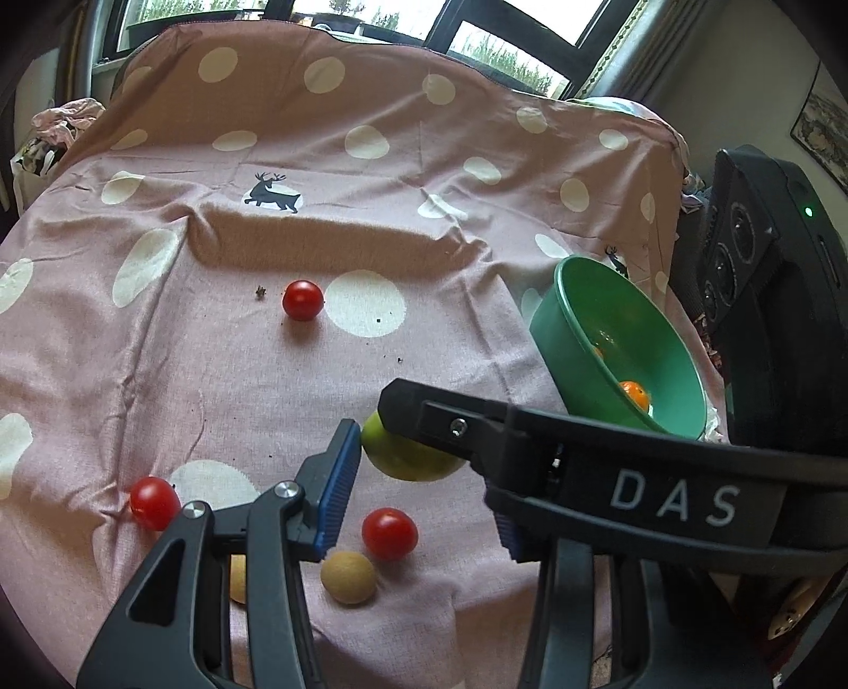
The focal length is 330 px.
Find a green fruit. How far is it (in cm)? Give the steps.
Position in the image: (402, 458)
Edge pixels: (361, 432), (443, 477)
Size in the image = sqrt((443 - 361)^2 + (477 - 432)^2) = 94 px
Actual size ≈ 3.4 cm
Distance from the camera = focal length * actual size / size in the image = 330 * 3.4 / 94 = 11.9 cm
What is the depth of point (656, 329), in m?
0.300
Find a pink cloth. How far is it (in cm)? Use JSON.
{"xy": [440, 192], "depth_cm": 39.0}
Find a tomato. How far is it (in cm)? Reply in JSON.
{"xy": [390, 534], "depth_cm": 13.4}
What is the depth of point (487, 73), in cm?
95.8
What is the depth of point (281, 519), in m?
0.065
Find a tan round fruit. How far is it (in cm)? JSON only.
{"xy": [349, 577], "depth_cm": 11.3}
